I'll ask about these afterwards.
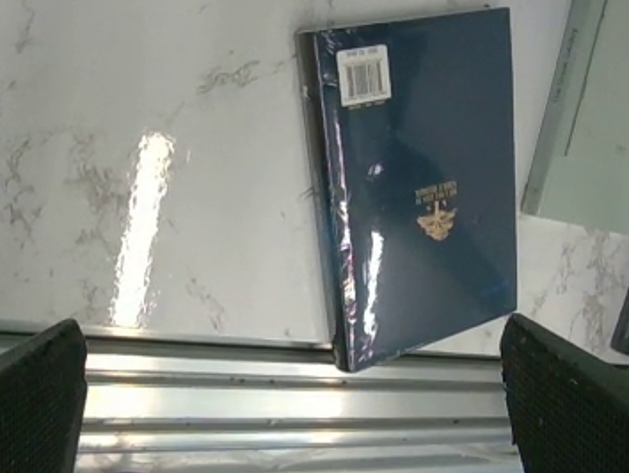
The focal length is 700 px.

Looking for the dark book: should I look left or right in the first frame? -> right
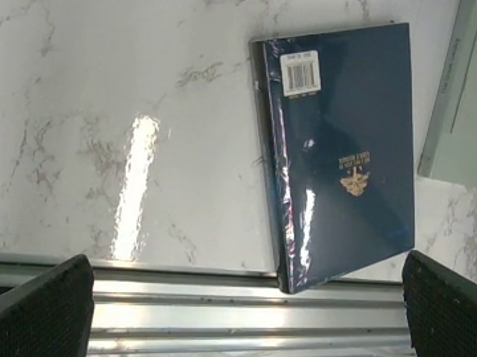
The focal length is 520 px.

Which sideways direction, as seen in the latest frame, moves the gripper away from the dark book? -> left
